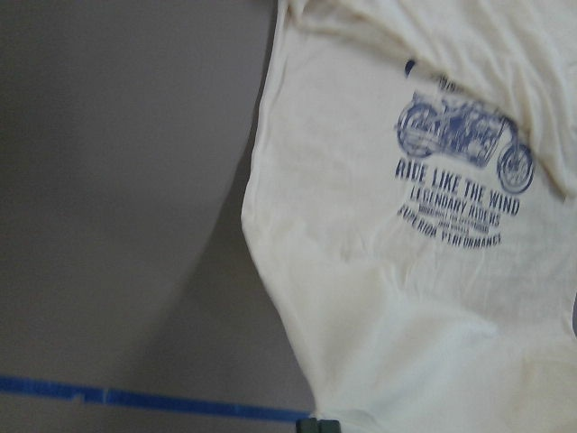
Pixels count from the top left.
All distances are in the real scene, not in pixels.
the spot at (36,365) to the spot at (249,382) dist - 15.0 centimeters
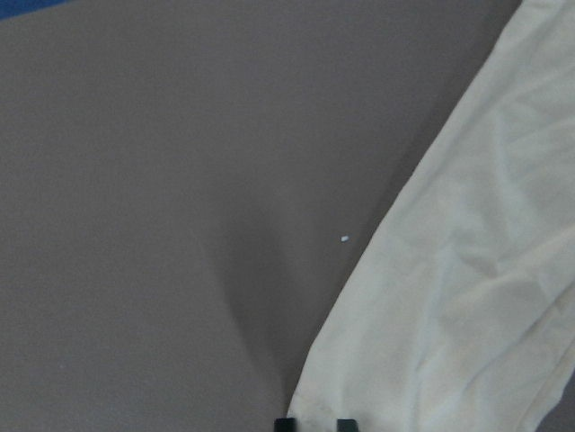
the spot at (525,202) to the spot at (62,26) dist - 18.7 centimeters
